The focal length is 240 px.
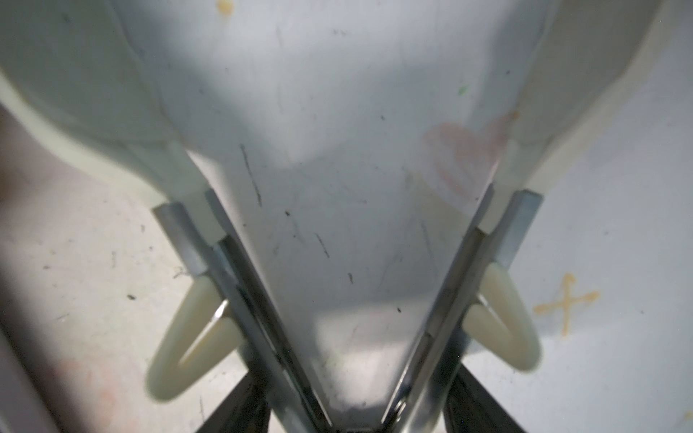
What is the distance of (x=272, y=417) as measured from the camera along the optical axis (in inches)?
3.98

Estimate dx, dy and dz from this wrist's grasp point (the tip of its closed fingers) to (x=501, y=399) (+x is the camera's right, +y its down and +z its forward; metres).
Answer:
(0.067, 0.021, 0.014)

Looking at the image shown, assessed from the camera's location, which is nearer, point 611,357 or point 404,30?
point 404,30

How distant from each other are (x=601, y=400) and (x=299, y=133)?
170 mm

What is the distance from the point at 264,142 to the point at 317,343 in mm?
71

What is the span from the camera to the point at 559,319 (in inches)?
3.92

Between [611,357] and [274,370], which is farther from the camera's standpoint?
[611,357]

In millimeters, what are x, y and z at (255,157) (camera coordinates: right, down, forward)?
(-31, -20, 77)

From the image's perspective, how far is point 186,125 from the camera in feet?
0.24

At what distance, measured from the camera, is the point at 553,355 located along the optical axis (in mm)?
104

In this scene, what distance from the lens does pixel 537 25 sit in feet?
0.24

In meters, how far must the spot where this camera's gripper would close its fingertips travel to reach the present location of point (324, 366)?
0.01

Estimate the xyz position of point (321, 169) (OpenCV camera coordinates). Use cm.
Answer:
(-1.0, -1.7, 7.9)

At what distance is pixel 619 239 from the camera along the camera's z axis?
3.62 inches

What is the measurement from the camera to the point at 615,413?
115 mm

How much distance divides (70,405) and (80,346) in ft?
0.09

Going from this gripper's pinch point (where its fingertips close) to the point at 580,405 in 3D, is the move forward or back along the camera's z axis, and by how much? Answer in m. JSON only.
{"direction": "forward", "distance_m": 0.018}

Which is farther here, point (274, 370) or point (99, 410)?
point (99, 410)

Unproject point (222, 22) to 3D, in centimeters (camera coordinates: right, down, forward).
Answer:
(-3.6, -5.3, 6.8)

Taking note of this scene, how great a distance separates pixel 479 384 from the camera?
0.08 metres

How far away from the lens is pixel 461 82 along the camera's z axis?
75 mm

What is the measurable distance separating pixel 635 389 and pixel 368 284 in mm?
135

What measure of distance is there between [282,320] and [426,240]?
6.0 cm

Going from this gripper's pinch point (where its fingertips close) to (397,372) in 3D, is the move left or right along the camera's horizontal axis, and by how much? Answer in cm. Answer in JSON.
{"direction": "right", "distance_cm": 2.0}

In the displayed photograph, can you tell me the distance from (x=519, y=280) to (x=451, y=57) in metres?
0.08
